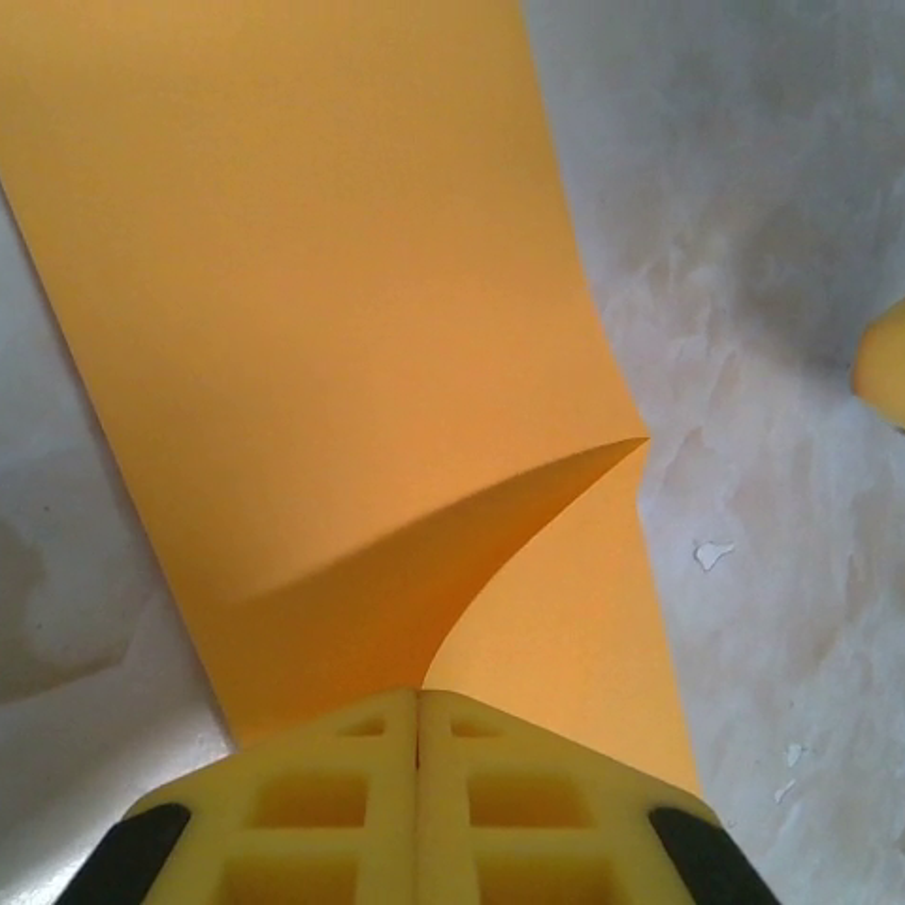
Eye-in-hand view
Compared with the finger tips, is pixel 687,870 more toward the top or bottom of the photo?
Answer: bottom
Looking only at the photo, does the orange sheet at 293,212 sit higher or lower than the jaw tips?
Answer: higher
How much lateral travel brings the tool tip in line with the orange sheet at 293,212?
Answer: left 19 millimeters
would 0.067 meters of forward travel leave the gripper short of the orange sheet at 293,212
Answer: no
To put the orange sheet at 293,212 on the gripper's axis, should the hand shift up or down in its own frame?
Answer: up
